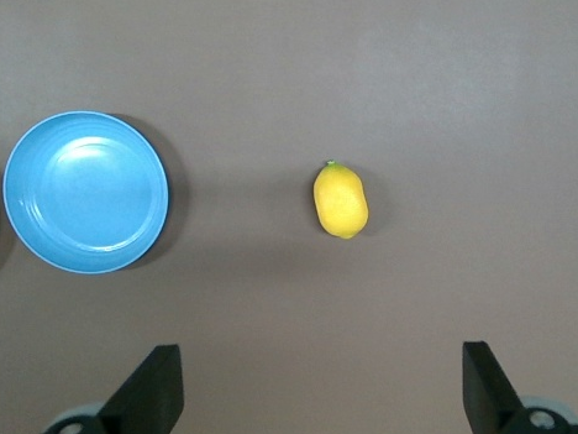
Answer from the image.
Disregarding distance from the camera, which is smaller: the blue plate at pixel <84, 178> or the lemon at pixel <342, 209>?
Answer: lemon
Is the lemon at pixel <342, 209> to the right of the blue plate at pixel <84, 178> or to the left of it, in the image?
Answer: right
